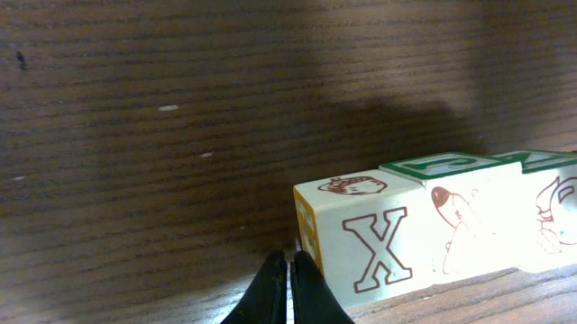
Query: Hey, is the whitish block at column 363, row 219 within 6 cm of your fingertips right now? Yes or no?
Result: Yes
